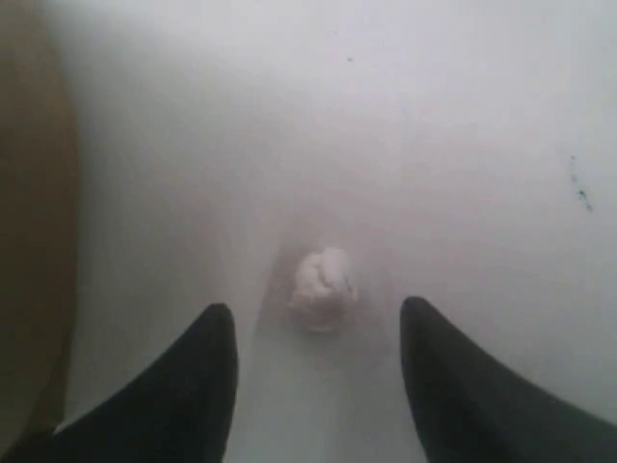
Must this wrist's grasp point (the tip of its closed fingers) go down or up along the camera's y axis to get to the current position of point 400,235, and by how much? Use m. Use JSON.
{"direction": "up", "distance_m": 0.026}

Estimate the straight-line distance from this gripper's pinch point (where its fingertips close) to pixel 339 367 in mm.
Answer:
20

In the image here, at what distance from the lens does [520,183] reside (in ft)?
0.46

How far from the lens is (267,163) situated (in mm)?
145

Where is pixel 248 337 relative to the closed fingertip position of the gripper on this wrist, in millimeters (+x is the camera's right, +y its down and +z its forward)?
(-19, 3, 17)

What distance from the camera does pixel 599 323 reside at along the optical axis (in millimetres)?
132

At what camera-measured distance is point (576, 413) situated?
0.07 metres

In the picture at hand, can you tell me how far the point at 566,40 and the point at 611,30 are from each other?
0.55 inches

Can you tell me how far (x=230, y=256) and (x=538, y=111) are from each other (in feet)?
0.33

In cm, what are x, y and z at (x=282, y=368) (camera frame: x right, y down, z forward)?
(-0.7, 4.5, 13.6)

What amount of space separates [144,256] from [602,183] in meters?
0.14

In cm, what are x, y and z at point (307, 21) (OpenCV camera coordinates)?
(0.0, -6.0, 15.1)

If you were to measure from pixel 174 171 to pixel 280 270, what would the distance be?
0.04 m

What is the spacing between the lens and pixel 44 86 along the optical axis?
0.497 ft

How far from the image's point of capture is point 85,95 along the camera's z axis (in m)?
0.15

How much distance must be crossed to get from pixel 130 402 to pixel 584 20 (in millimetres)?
158

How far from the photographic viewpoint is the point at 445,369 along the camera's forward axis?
85 millimetres

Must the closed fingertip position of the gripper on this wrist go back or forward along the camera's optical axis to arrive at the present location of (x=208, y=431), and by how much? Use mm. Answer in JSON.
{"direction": "back", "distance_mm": 25}

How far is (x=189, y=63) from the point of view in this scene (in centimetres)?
15.1

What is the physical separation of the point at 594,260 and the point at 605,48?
0.06 m

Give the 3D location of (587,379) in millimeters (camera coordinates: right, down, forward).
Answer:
(76, 46, 130)

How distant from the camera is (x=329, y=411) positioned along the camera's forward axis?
0.437 ft
